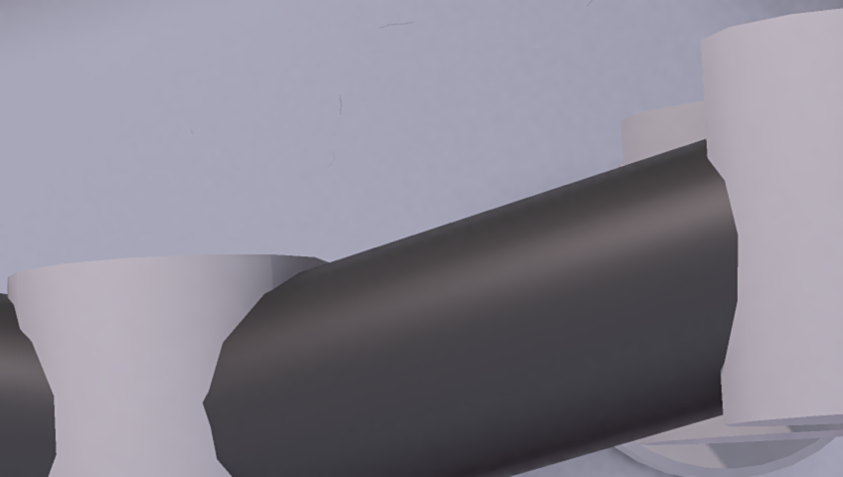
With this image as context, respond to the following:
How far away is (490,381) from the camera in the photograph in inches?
38.40

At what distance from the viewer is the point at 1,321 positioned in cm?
104.5

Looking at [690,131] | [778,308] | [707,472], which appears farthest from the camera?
[707,472]

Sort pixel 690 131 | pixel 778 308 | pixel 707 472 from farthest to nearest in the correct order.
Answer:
pixel 707 472 → pixel 690 131 → pixel 778 308

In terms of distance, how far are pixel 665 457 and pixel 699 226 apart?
0.348 metres

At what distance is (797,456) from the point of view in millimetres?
1286

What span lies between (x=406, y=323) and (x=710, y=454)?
0.325 metres

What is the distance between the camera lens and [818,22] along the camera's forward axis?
3.021ft

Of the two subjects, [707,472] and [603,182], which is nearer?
[603,182]

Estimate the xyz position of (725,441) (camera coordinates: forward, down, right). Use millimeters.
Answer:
(1173, 75, 111)

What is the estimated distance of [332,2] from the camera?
1.329 m

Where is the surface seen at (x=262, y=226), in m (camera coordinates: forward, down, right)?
(1.319, -0.005, -0.065)

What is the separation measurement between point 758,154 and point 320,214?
41.3 cm

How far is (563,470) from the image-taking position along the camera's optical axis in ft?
4.313

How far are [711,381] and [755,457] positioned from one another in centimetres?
33.0

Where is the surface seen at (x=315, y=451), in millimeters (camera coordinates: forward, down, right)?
(1003, 67, -33)

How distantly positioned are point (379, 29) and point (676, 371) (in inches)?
15.85

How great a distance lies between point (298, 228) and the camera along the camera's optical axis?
131.9cm

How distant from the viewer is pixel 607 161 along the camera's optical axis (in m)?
1.328

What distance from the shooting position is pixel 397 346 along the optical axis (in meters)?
0.986

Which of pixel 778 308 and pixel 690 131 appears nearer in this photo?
pixel 778 308

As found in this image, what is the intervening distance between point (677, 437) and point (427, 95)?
0.266 metres

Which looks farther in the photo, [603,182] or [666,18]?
[666,18]
